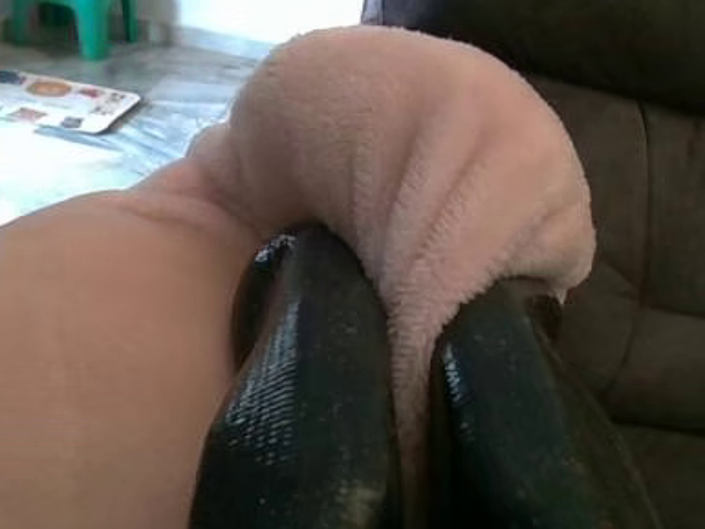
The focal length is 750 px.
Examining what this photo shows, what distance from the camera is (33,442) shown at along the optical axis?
79 millimetres

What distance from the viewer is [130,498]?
76 millimetres

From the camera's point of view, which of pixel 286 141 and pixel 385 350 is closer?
pixel 385 350

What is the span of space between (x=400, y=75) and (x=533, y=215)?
0.022 meters

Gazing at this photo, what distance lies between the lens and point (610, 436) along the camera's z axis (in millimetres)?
62

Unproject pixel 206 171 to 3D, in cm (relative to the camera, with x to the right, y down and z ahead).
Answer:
(-2.3, -1.5, 11.5)

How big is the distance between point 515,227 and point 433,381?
2.1 cm

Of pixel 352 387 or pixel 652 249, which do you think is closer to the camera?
pixel 352 387

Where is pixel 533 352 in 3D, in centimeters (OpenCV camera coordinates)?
(1.5, 0.7, 6.4)

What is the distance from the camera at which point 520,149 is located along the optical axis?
8.1 centimetres

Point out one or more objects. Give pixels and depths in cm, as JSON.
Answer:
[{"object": "fabric", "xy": [420, 141], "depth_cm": 7.9}]

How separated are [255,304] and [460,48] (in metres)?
0.039

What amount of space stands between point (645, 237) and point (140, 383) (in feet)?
2.334

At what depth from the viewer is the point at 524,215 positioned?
79mm

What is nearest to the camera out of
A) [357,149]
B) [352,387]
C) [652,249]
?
[352,387]

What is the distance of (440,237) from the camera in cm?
7.3

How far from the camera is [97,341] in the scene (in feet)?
0.292

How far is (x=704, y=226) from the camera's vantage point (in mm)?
726
